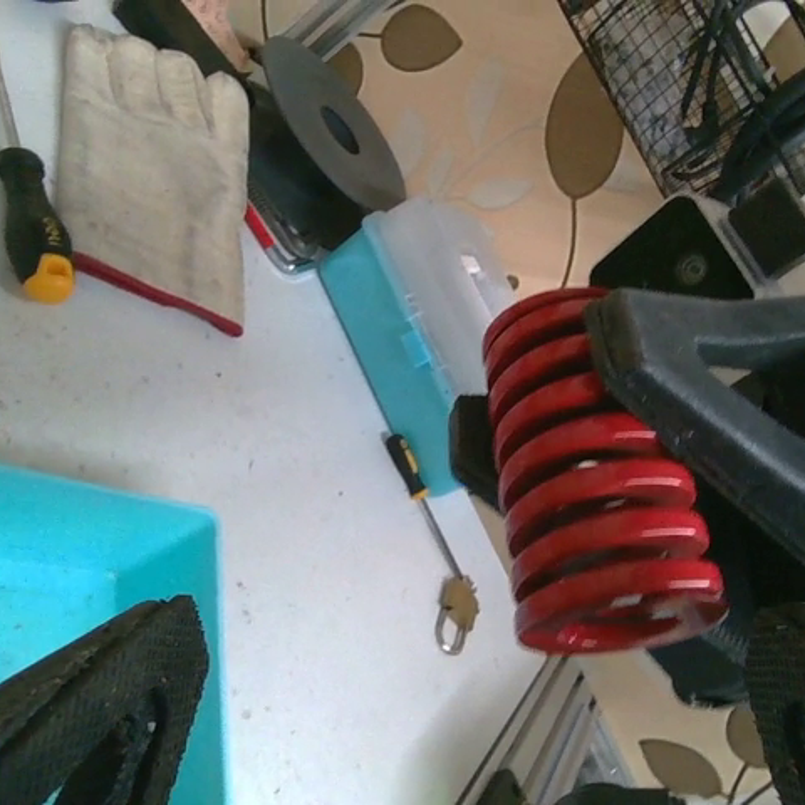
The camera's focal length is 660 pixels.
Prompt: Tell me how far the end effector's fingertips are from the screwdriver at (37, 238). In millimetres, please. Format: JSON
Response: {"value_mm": 370}

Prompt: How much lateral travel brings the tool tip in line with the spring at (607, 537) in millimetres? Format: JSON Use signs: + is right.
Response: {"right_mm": 16}

